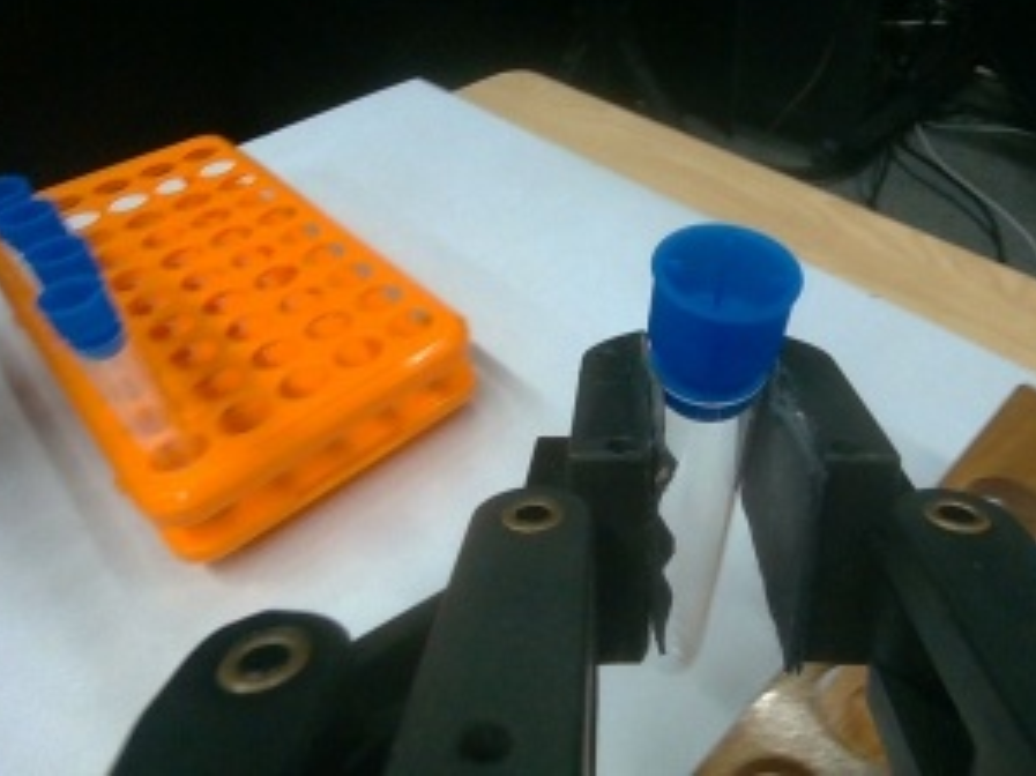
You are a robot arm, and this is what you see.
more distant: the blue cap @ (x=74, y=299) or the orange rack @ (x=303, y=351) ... the orange rack
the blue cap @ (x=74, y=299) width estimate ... 1.4cm
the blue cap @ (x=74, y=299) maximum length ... 2.2cm
